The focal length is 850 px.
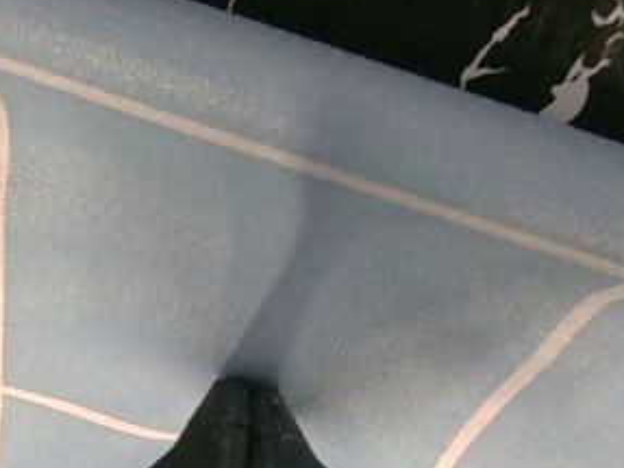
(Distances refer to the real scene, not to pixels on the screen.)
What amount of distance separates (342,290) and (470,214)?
2.4 centimetres

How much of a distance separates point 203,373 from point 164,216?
3.6 centimetres

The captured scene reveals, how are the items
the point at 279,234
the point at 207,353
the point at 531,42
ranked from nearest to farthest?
the point at 531,42 < the point at 279,234 < the point at 207,353

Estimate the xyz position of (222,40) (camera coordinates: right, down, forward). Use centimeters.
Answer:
(-1.0, -2.2, 10.0)

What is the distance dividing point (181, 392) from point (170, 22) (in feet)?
0.24

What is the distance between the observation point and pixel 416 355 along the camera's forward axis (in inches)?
5.26

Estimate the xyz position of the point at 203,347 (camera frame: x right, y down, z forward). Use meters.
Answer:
(-0.018, 0.019, 0.141)

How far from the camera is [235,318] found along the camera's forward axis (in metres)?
0.14

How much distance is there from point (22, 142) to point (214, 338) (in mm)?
44

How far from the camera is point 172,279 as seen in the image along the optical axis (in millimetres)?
130

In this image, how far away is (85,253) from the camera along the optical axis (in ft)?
0.42

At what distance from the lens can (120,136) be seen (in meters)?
0.11

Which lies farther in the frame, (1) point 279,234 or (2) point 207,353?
(2) point 207,353

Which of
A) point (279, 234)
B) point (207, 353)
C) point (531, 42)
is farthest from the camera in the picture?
point (207, 353)

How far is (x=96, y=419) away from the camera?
0.16 m

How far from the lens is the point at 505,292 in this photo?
0.12 m

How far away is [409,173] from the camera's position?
0.11m

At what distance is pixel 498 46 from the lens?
9.8 cm

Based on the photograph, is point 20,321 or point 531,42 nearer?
point 531,42

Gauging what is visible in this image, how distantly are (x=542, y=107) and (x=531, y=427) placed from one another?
0.06m

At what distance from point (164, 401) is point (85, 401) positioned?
16mm

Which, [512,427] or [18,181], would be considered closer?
[18,181]

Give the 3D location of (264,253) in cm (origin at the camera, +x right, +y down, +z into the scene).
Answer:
(-0.7, 0.3, 12.4)
